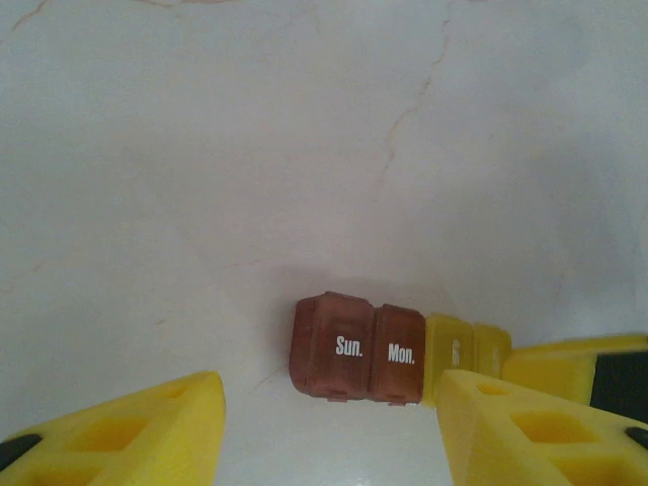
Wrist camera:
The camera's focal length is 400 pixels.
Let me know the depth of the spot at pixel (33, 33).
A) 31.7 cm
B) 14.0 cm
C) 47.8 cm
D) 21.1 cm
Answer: B
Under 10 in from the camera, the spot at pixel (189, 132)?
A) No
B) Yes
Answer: B
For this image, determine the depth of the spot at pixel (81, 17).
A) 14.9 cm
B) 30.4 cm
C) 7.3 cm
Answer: A
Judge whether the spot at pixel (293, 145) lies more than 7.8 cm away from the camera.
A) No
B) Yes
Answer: B
